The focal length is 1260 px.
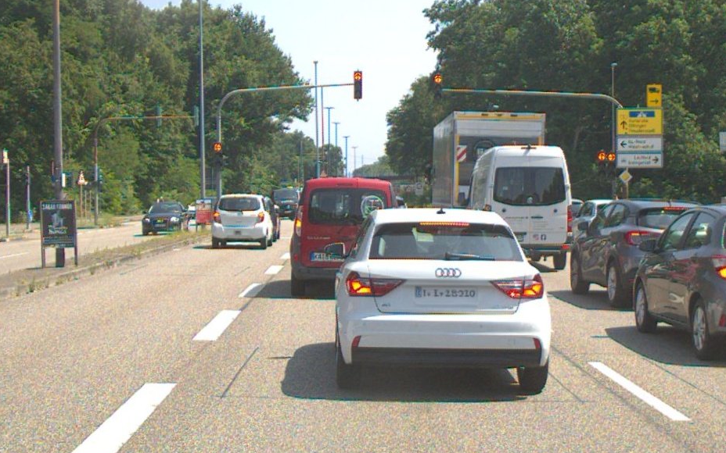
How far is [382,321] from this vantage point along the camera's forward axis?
31.6ft

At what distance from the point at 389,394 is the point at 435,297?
0.82 m

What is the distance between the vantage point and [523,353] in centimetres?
969

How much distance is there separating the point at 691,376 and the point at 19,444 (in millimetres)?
6088

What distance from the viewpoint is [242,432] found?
27.0ft

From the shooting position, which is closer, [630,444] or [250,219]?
[630,444]

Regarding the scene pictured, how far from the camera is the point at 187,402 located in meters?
9.40

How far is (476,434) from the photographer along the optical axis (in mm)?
8272

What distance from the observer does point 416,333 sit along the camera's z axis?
9.60m

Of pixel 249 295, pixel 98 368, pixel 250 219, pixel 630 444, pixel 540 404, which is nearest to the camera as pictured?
pixel 630 444

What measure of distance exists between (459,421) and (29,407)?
302 centimetres

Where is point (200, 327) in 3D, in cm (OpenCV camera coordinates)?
(-188, 112, 1471)

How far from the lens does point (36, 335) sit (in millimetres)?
13657

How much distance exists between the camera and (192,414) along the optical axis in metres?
8.88

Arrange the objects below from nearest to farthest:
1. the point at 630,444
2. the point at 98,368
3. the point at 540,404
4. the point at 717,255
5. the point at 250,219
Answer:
the point at 630,444 < the point at 540,404 < the point at 98,368 < the point at 717,255 < the point at 250,219

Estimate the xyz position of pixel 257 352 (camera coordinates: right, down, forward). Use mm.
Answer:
(-1029, 1175, 12382)

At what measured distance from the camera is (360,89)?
54010 millimetres

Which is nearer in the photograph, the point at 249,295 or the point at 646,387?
the point at 646,387

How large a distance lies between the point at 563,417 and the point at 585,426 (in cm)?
38

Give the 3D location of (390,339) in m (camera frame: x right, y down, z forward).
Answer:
(0.21, 0.82, 9.63)

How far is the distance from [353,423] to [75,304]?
946 cm

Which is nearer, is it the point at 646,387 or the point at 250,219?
the point at 646,387

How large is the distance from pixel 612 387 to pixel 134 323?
674cm
